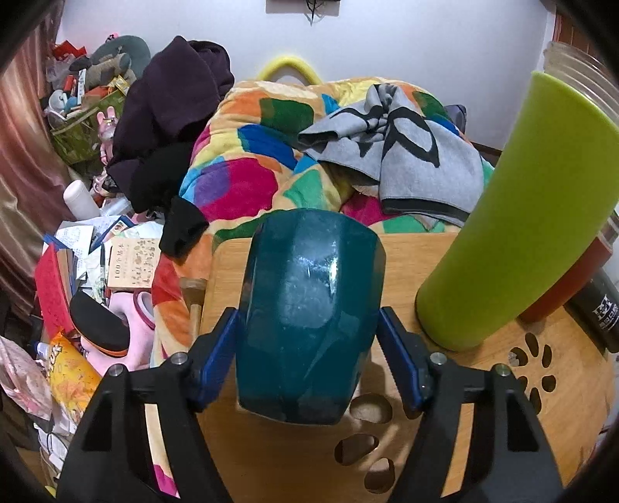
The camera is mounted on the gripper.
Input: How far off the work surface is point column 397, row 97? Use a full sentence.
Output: Relative to the work surface, the height of point column 397, row 97 is 4.8 cm.
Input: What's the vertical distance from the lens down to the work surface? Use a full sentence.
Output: The camera is 14.4 cm above the work surface.
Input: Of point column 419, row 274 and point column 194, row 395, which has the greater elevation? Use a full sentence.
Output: Of point column 419, row 274 and point column 194, row 395, point column 194, row 395 is higher.
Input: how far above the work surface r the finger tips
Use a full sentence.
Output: To bring its tips level with the work surface, the hand must descend 2.1 cm.
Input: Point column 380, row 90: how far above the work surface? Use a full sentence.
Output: Relative to the work surface, the height of point column 380, row 90 is 5.1 cm.
